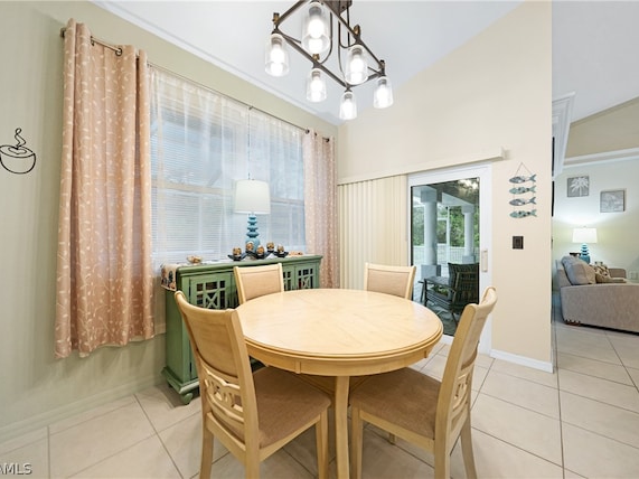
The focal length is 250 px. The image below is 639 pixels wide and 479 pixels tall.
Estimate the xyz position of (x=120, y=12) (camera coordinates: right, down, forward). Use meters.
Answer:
(-1.43, -1.62, 1.77)

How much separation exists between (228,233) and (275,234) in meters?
0.60

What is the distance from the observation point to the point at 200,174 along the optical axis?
2220 millimetres

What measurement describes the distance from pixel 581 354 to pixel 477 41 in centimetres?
328

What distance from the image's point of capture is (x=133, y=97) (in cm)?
173

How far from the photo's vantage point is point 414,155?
3024 millimetres

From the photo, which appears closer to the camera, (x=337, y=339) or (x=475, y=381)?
(x=337, y=339)

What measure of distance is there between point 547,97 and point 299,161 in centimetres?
236

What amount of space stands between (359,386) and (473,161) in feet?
7.89

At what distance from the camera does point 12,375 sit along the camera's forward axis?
4.68ft

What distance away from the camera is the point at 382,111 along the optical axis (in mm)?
3311

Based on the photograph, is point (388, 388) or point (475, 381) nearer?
point (388, 388)

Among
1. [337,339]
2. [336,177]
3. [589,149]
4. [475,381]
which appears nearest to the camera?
[337,339]

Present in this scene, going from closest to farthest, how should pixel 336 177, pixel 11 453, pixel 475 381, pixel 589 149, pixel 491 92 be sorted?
pixel 11 453 → pixel 475 381 → pixel 491 92 → pixel 336 177 → pixel 589 149

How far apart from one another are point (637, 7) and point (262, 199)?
3.95 metres

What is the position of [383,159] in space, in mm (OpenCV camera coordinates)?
(806, -1018, 3289)

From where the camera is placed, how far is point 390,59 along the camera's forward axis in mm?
2723

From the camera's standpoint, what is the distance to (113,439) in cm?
144

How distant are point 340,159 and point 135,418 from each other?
137 inches

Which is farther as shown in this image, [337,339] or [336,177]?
[336,177]

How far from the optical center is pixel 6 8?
55.1 inches

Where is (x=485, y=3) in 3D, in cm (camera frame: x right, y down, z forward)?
(145, -207, 231)

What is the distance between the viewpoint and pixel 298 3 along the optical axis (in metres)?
1.21
